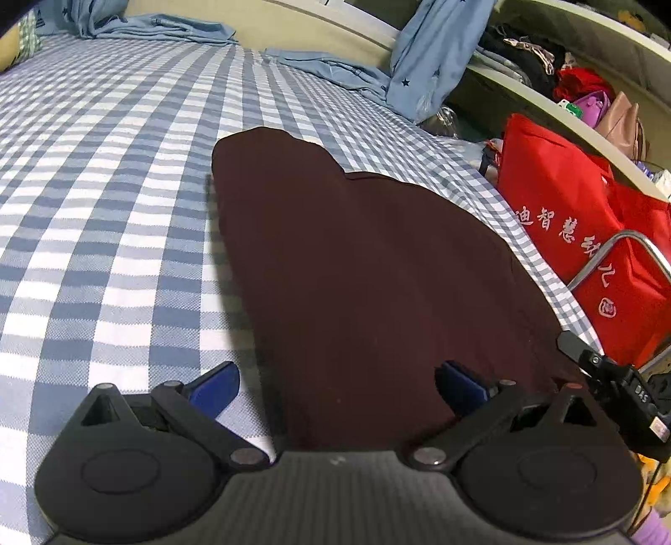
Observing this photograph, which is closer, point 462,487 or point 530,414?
point 462,487

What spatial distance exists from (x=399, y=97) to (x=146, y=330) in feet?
3.852

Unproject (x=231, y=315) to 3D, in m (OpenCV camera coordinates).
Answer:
(-0.063, 0.014, 0.176)

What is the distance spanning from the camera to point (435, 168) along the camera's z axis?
60.9cm

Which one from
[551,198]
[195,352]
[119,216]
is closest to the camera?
[195,352]

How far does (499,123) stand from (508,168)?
0.793 metres

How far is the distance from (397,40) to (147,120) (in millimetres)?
1163

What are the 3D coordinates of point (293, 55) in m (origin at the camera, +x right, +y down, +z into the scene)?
(-0.176, -0.914, 0.944)

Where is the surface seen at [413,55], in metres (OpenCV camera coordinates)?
(0.293, -0.924, 0.934)

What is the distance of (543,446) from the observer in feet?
0.176

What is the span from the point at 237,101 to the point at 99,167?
1.031ft

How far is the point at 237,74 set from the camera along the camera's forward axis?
0.559 meters

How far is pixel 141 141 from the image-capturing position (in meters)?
0.249

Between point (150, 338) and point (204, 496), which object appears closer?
point (204, 496)

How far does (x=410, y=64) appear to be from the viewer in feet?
3.134

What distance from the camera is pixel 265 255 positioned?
0.179m

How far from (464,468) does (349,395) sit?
93 mm

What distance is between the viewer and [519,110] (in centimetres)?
99.0

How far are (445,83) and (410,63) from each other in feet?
0.521

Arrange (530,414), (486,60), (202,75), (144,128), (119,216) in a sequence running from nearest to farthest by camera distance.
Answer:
(530,414)
(119,216)
(144,128)
(202,75)
(486,60)

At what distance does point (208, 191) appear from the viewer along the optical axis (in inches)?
9.50

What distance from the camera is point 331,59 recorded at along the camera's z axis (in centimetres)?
98.9

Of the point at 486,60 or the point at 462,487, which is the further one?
the point at 486,60
